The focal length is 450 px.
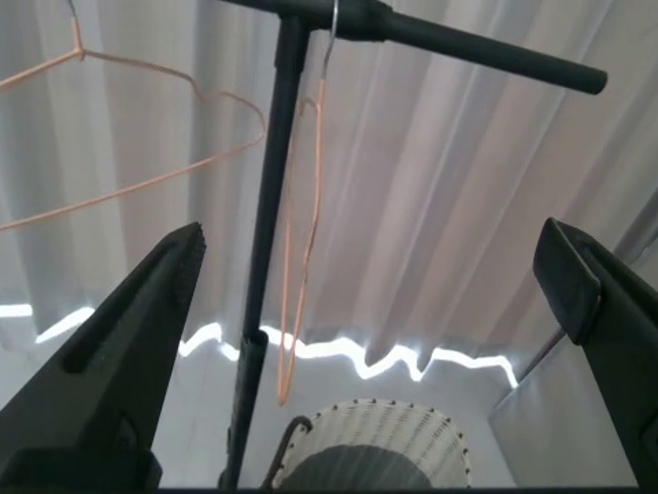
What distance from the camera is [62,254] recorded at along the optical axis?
1.238m

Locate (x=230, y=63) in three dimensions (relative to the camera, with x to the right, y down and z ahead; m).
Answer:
(-0.207, -0.390, 0.950)

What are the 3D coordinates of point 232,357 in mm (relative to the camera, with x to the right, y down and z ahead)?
(-299, 346, 1393)

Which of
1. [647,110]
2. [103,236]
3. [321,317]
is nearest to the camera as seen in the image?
[647,110]

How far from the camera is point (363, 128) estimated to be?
3.413 ft

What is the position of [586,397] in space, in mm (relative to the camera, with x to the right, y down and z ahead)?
(657, 383, 1107)

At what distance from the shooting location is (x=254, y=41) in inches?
36.36

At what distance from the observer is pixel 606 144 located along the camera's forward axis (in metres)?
1.063

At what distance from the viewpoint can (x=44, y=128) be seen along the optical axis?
102.9cm

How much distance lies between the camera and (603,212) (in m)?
1.166

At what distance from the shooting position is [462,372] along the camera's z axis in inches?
60.46

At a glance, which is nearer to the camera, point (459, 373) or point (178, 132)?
point (178, 132)

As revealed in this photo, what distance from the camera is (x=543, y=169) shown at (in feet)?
3.593

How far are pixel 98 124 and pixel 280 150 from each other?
811 millimetres

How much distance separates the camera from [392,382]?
1.453 m

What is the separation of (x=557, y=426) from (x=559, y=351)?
0.653 ft

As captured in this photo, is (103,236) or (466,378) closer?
(103,236)

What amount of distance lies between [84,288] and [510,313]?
1.316 meters

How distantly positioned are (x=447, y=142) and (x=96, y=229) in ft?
3.084

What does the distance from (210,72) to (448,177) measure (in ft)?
1.991

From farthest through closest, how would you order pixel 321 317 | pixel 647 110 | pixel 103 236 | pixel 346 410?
pixel 321 317 → pixel 103 236 → pixel 647 110 → pixel 346 410

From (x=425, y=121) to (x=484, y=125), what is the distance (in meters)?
0.138

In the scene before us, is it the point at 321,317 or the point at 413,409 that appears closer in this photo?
the point at 413,409
